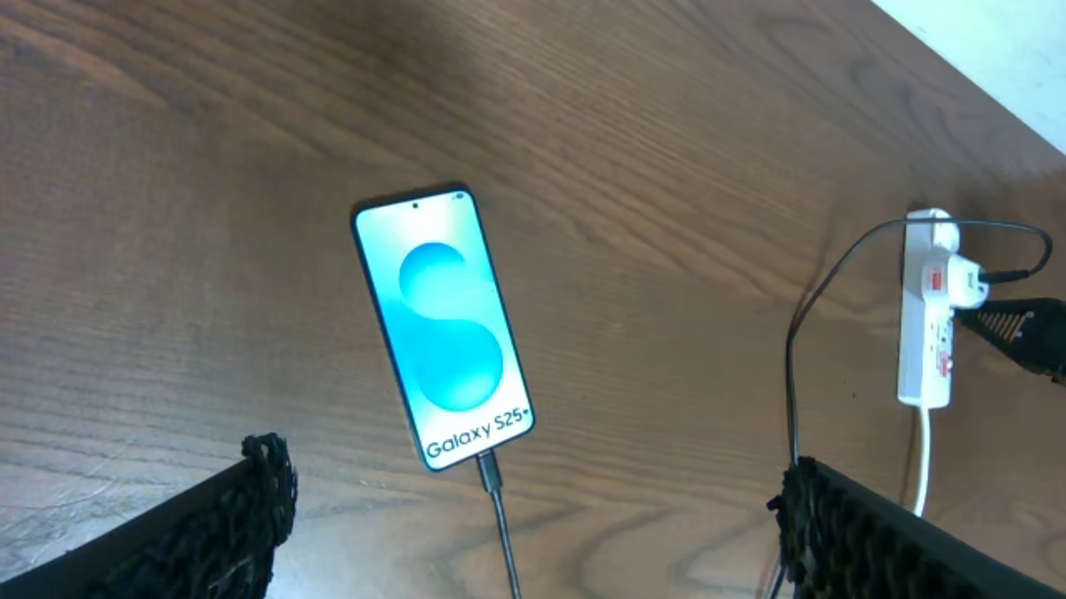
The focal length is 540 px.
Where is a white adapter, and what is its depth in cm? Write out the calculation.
Pixel: (945, 288)
Edges: (939, 407), (948, 224)
Span in the image = sqrt((948 - 939)**2 + (407 - 224)**2) = 183 px
Actual span ~ 18.8 cm
Depth = focal length * actual span / span in the image = 540 * 18.8 / 183 = 55.5 cm
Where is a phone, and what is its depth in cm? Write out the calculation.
Pixel: (417, 227)
Edges: (406, 191), (481, 452)
Span in the image = sqrt((481 - 406)**2 + (452 - 191)**2) = 272 px
Actual span ~ 16.1 cm
Depth = focal length * actual span / span in the image = 540 * 16.1 / 272 = 32.0 cm
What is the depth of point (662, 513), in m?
0.40
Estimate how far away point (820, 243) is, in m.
0.50
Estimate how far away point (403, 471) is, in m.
0.31
